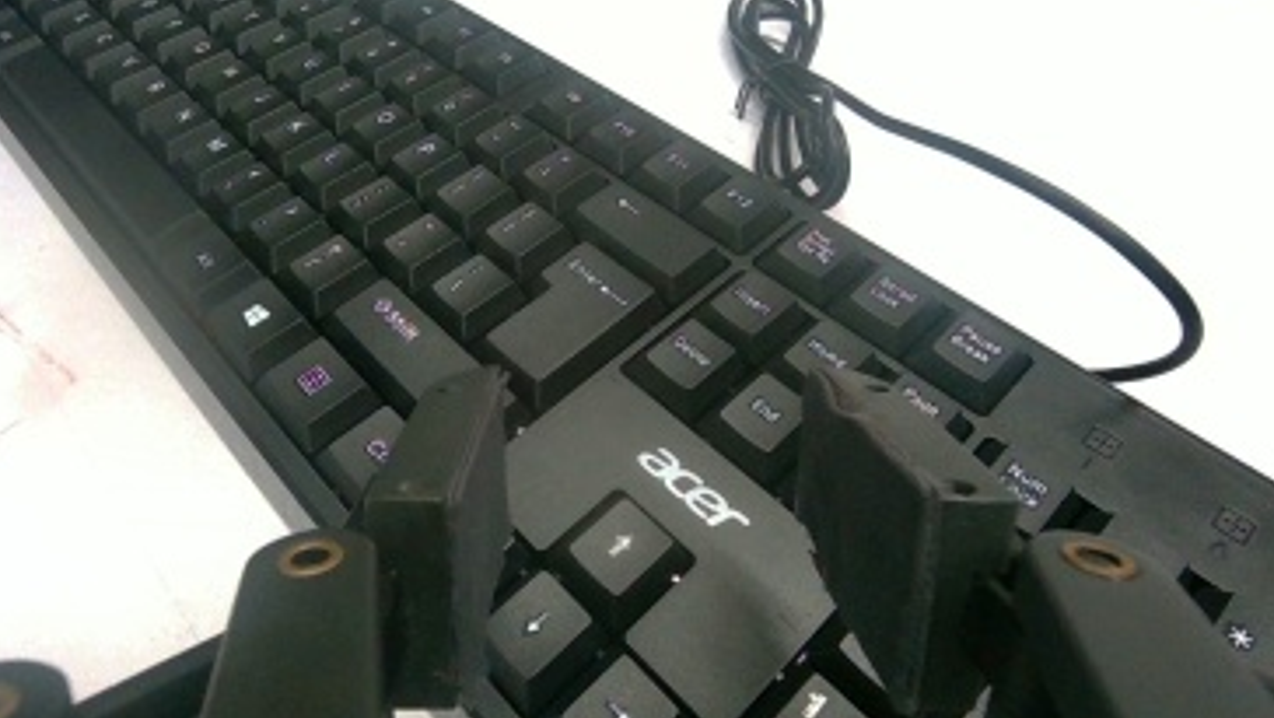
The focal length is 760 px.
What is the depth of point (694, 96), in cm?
24.0
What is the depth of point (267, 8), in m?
0.242
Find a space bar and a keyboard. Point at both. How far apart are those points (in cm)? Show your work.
Space bar: pixel (138, 190), depth ≈ 19.0 cm
Keyboard: pixel (383, 208), depth ≈ 17.8 cm
Difference across the image ≈ 6.5 cm
Depth difference = 19.0 - 17.8 = 1.2 cm
Total distance = √(difference across the image² + depth difference²) = √(6.5² + 1.2²) = 6.6 cm
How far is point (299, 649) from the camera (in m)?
0.057
